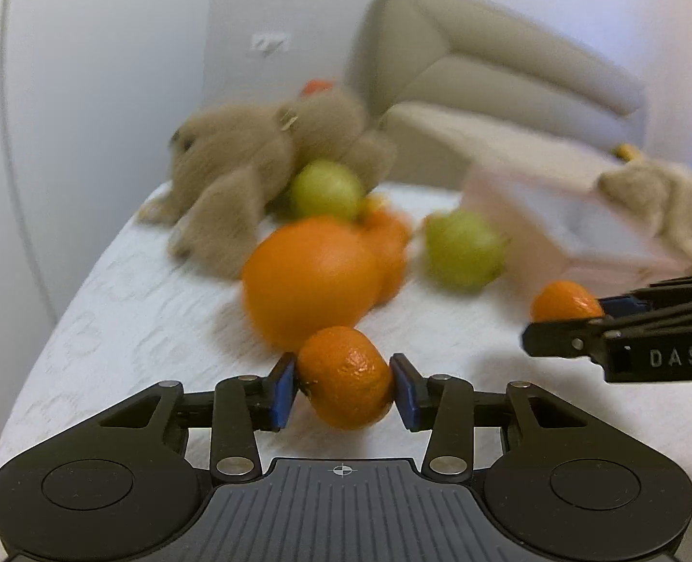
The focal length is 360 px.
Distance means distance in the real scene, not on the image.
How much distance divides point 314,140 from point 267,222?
0.086 meters

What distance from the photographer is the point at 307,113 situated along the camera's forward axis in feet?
0.981

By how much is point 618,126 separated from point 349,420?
233.6 cm

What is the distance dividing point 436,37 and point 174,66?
1020 millimetres

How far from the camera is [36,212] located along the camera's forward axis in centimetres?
37.6

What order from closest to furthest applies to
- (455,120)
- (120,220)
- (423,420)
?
(423,420) < (120,220) < (455,120)

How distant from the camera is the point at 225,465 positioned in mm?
62

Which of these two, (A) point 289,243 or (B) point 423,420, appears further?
(A) point 289,243

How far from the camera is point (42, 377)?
0.466 ft

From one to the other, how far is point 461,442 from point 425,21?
1.569 metres

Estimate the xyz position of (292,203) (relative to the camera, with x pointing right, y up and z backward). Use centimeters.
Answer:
(-4.7, 6.8, -31.3)

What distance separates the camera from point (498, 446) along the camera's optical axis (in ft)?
0.498

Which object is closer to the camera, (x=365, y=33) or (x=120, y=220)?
(x=120, y=220)

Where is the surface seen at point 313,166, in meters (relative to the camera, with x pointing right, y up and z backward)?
(-0.028, 0.099, -0.300)

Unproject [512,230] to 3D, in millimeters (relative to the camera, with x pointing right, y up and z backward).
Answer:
(144, 43, -287)

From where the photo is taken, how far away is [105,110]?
0.548 meters

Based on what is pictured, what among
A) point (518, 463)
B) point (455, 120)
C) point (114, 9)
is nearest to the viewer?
point (518, 463)

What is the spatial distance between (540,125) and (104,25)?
1755 millimetres

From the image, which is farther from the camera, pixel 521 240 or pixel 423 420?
pixel 521 240

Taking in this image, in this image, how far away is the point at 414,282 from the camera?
273 millimetres

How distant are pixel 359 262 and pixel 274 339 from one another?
0.192ft

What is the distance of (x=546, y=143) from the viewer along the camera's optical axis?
1.113 meters

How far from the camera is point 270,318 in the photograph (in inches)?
6.79
